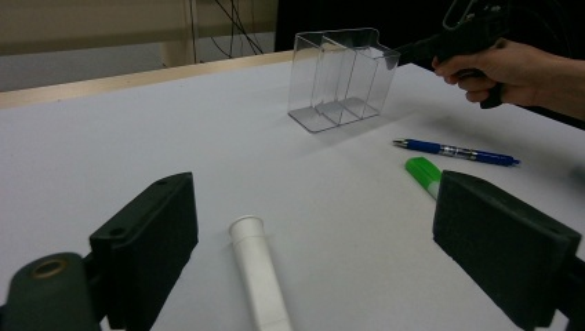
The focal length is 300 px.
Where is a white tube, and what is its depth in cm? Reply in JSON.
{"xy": [246, 229], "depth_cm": 21.6}
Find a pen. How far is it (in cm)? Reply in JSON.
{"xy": [422, 146], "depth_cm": 35.8}
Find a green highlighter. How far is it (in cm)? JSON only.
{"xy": [422, 170], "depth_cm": 31.1}
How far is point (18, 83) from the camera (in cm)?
172.0
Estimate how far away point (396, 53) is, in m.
0.379
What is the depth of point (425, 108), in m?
0.461
